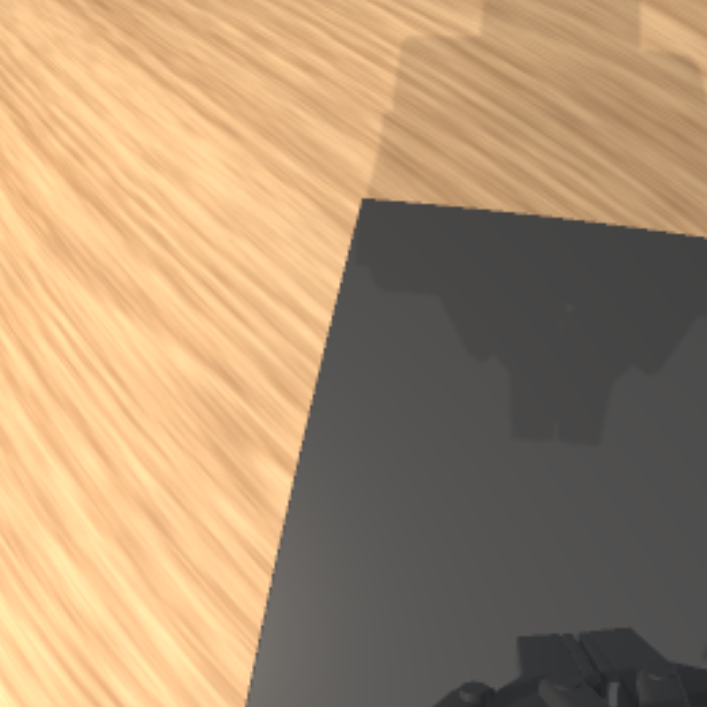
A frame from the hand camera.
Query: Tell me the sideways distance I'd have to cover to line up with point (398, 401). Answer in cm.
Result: Maybe 3.6 centimeters left.
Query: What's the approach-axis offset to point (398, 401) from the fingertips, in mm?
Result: 73 millimeters forward.
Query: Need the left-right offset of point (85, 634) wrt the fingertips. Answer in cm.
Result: It comes to 15.3 centimeters left.
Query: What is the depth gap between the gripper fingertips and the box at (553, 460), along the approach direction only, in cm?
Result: Looks like 6.1 centimeters.
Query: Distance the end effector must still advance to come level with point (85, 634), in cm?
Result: 10.0 centimeters from the fingertips.
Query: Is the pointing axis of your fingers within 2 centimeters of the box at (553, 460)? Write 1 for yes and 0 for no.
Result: 0
